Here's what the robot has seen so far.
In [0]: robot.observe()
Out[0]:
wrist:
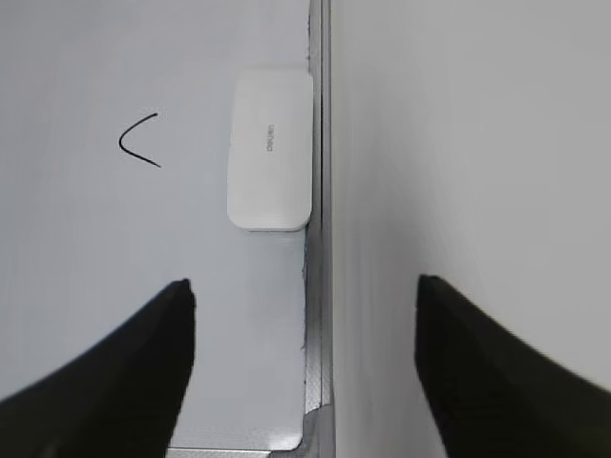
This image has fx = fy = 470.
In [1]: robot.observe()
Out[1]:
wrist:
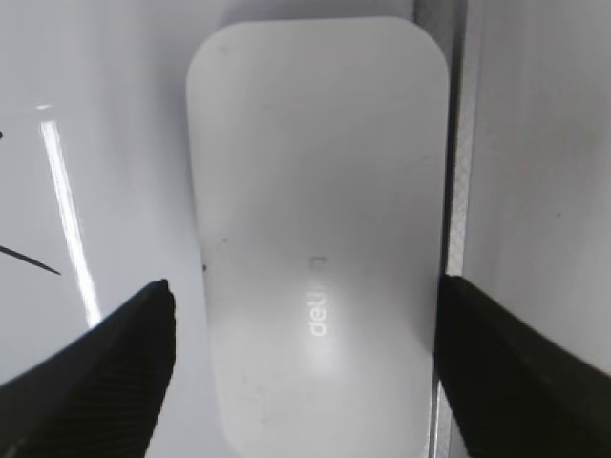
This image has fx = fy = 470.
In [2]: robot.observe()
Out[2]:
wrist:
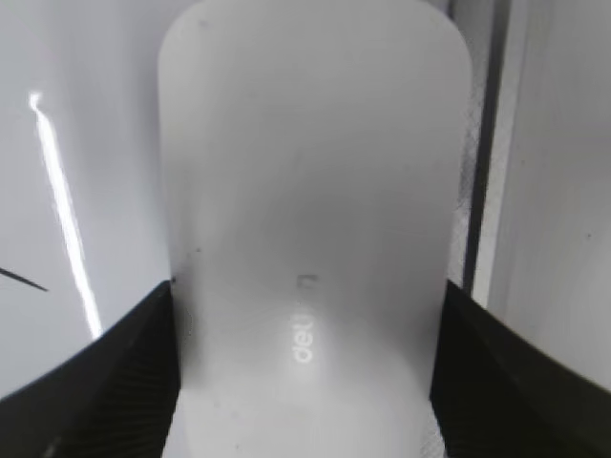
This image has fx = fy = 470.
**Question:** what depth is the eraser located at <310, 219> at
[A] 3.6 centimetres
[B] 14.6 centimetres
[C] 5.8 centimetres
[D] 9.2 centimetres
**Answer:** D

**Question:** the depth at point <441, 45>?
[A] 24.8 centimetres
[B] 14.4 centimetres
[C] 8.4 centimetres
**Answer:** C

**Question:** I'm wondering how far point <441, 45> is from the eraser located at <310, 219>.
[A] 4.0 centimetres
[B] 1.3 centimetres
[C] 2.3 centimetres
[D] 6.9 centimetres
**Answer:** A

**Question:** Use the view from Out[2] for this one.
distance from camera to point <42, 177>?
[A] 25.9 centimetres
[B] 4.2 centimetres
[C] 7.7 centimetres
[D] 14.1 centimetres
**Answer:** D

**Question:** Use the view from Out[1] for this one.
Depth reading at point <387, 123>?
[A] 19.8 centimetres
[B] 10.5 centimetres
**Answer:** B

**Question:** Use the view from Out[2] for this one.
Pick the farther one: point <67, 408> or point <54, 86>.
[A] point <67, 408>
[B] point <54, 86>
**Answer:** B

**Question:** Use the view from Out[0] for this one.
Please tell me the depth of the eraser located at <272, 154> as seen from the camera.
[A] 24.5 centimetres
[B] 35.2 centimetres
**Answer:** B

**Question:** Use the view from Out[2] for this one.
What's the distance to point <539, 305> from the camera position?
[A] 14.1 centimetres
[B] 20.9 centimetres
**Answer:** A

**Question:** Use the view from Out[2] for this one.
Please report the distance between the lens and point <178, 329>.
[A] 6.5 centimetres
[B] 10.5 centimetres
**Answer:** B

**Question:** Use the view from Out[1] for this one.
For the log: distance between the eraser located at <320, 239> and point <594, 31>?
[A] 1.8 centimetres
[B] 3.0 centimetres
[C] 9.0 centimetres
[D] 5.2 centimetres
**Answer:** C

